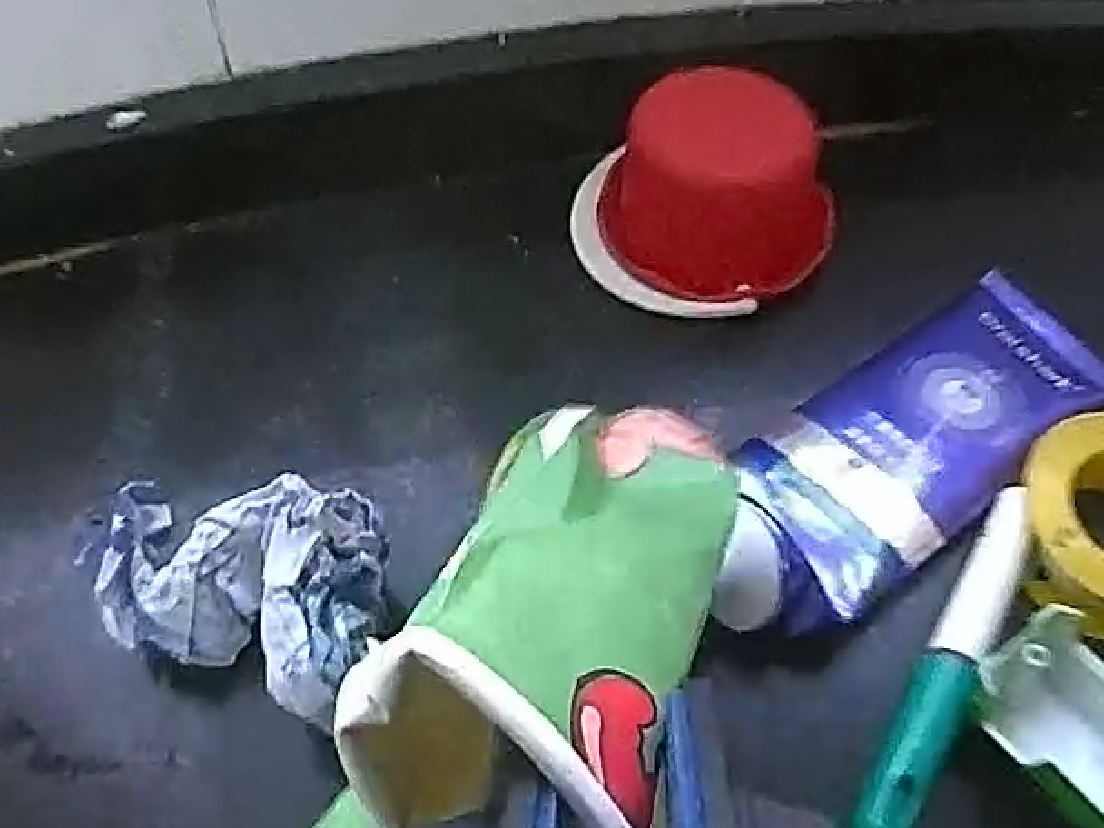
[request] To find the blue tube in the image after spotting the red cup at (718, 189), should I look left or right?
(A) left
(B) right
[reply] B
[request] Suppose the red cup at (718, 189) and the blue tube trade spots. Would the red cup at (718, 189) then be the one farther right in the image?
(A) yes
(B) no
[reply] A
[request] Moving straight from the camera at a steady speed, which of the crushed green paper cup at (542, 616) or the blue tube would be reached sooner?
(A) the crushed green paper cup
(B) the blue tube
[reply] A
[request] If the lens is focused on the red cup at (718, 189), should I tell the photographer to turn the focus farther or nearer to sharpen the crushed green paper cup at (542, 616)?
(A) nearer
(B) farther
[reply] A
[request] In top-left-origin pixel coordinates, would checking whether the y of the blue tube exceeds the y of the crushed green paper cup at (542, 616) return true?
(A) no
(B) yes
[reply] A
